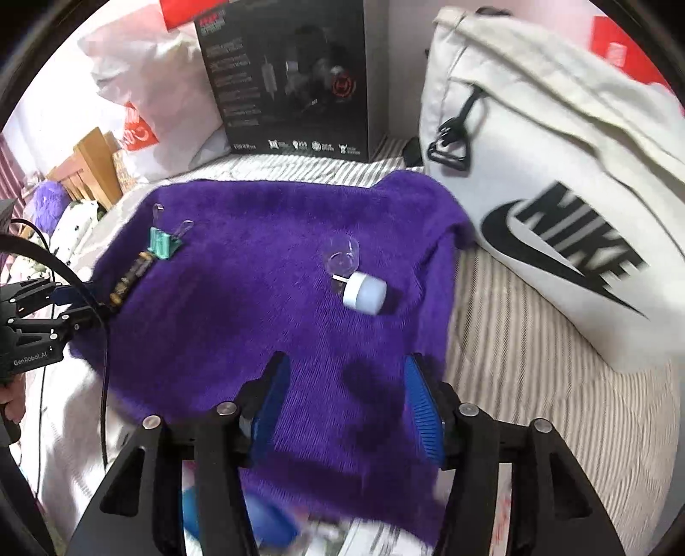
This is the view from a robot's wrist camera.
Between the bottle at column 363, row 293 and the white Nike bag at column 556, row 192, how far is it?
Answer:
0.140 m
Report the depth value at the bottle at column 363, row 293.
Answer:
0.159 m
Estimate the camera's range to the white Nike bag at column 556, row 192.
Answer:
0.116 m
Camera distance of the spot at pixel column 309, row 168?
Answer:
0.288 m
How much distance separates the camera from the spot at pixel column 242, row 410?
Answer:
0.075 m
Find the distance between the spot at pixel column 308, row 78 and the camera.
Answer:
0.207 m
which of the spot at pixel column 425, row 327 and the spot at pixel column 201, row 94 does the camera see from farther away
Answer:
The spot at pixel column 201, row 94
